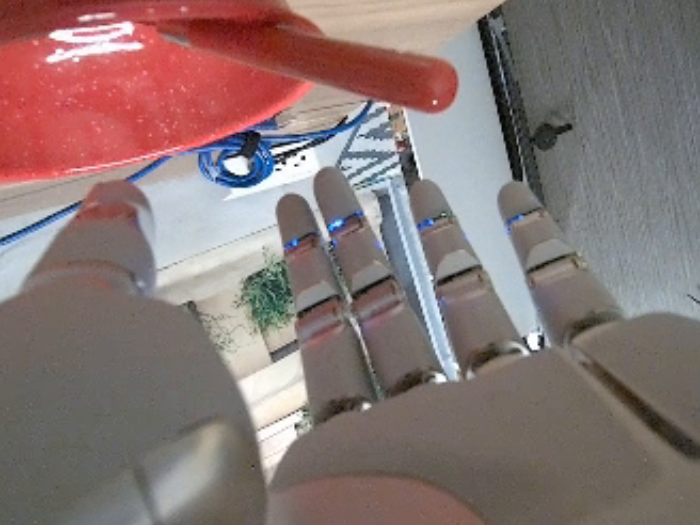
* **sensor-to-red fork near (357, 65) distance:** 130 mm.
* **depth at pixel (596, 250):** 1902 mm.
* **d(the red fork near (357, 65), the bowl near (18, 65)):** 167 mm.
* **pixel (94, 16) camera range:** 109 mm.
